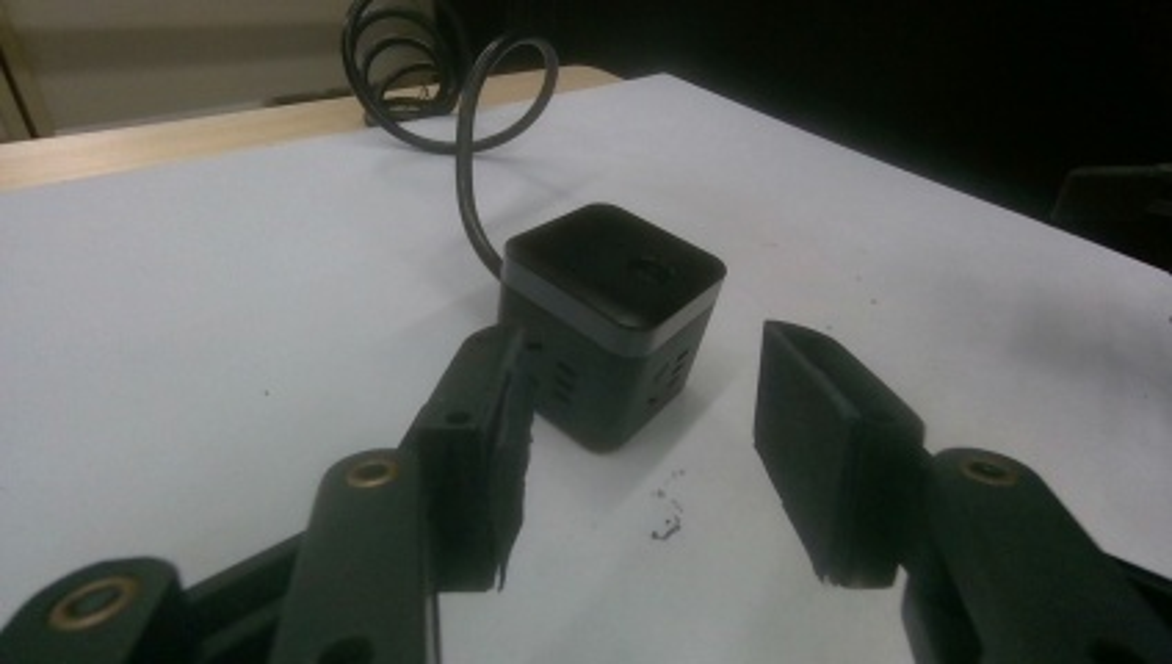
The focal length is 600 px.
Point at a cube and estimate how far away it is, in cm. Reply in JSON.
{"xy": [609, 294], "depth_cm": 18.1}
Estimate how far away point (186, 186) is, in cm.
28.7
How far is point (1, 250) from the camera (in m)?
0.231
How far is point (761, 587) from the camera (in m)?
0.179
